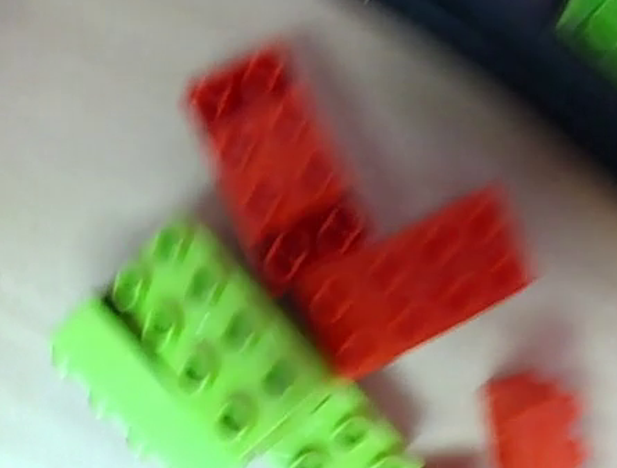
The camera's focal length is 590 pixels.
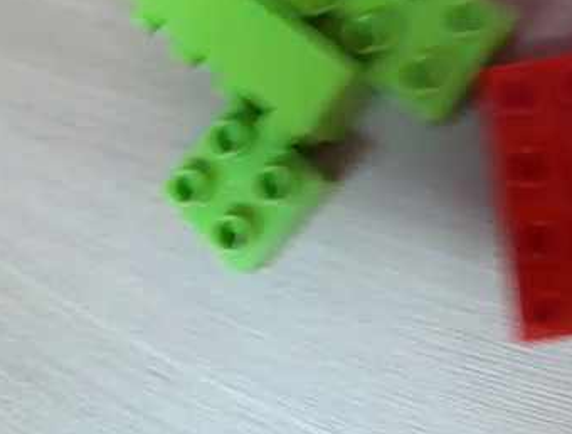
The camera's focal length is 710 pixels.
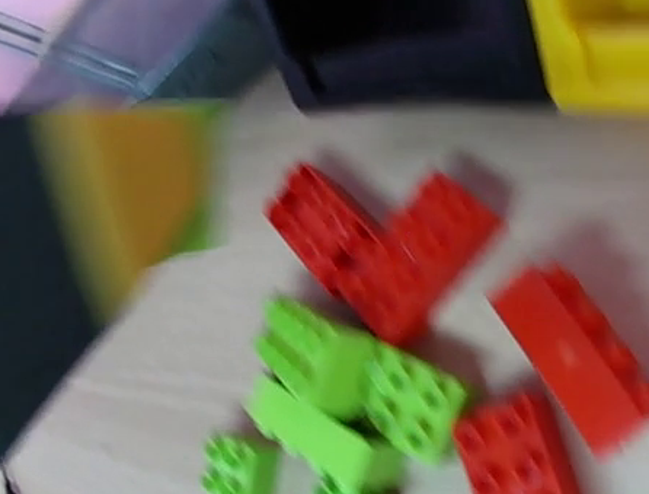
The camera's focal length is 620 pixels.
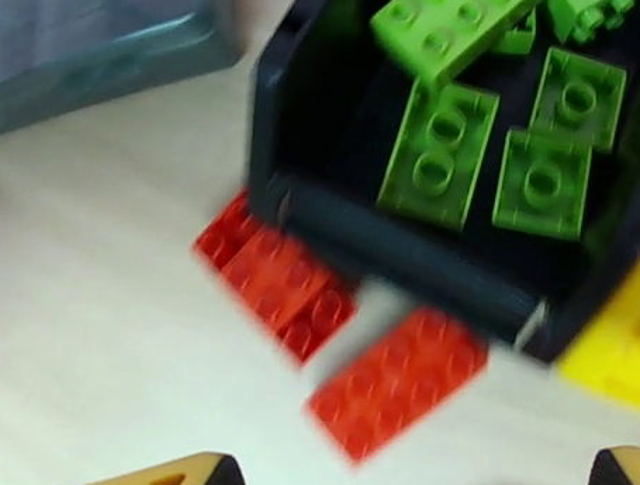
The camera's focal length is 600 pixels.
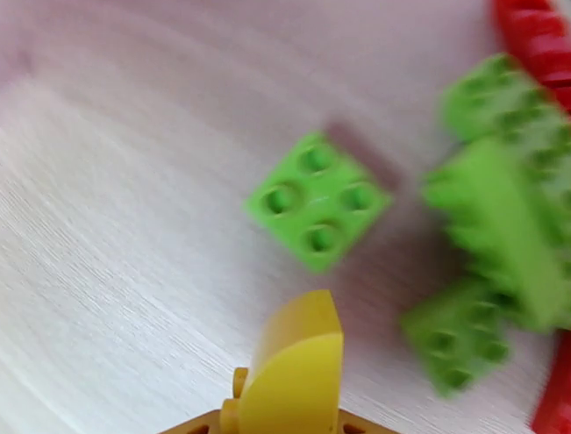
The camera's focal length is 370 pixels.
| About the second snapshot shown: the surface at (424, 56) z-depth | 155 mm |
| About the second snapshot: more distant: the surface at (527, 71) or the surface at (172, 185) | The surface at (172, 185) |
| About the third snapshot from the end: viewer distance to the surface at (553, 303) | 178 mm |
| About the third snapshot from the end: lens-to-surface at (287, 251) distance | 301 mm |
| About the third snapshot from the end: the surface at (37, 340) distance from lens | 87 mm |
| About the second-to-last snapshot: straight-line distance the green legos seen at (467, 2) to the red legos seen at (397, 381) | 134 mm |
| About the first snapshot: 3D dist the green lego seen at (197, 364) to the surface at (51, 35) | 122 mm |
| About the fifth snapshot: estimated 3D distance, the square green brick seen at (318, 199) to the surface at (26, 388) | 170 mm |
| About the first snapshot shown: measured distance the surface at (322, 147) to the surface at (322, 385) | 63 mm |
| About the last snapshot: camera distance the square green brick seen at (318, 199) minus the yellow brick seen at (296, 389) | 49 mm |
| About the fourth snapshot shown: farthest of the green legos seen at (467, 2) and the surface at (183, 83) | The surface at (183, 83) |
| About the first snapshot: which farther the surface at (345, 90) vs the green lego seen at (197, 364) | The surface at (345, 90) |
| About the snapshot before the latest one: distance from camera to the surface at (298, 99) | 181 mm |
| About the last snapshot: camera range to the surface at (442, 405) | 124 mm |
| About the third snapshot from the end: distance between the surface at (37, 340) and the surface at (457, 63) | 173 mm |
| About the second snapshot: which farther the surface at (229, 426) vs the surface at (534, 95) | The surface at (229, 426) |
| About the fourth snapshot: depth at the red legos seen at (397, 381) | 205 mm |
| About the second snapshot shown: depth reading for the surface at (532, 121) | 150 mm |
